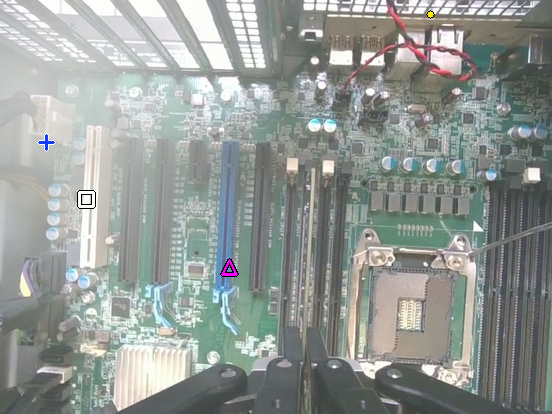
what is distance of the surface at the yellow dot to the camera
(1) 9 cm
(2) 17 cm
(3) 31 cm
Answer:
(2)
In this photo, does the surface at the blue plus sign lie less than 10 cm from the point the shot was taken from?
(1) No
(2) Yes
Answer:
(1)
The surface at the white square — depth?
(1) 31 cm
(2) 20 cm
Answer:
(2)
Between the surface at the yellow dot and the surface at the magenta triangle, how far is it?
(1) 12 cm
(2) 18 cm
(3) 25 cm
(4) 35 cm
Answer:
(2)
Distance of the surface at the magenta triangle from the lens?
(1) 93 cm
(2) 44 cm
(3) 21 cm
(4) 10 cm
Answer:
(3)
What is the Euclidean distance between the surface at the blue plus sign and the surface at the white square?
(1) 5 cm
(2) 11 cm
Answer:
(1)
